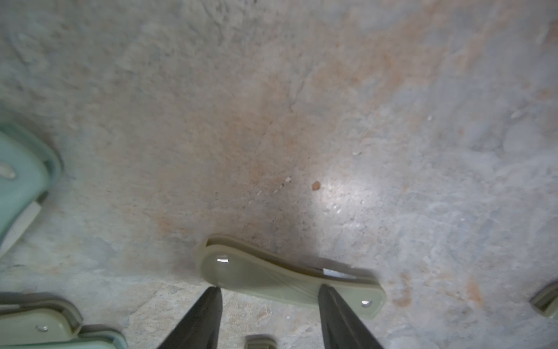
Q1. In a straight line, how far is the olive-green fruit knife near (271, 274) from the fingertips? Roughly is fine.
A1. It measures 12 mm.

